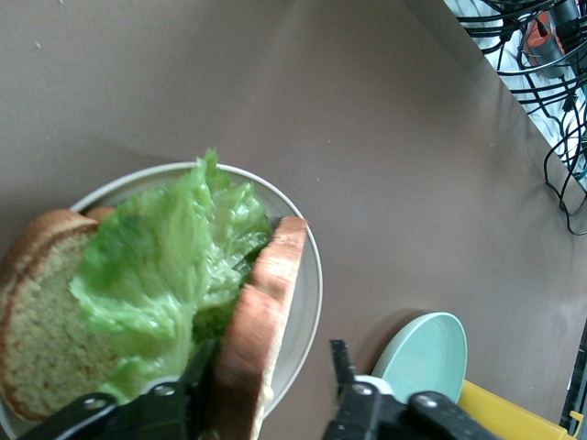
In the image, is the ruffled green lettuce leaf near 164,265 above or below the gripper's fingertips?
above

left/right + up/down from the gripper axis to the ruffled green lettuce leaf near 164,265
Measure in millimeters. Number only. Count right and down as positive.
[-56, -40]

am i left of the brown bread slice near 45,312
no

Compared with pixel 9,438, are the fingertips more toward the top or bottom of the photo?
top

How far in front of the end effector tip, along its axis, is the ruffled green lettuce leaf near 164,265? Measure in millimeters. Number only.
17

